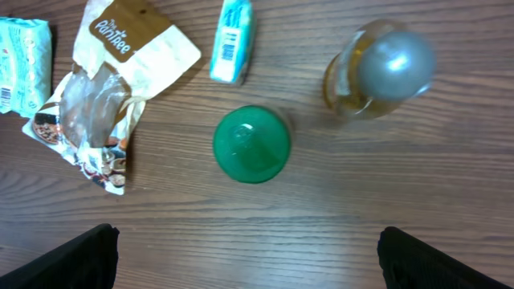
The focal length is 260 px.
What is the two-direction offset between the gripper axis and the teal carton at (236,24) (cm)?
1.8 cm left, then 7.1 cm up
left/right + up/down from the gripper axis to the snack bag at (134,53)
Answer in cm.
12.1 cm left, then 4.5 cm up
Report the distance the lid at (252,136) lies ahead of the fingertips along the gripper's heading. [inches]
4.9 in
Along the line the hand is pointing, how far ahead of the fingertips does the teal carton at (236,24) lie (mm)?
186 mm
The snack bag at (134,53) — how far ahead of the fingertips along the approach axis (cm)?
19.8 cm
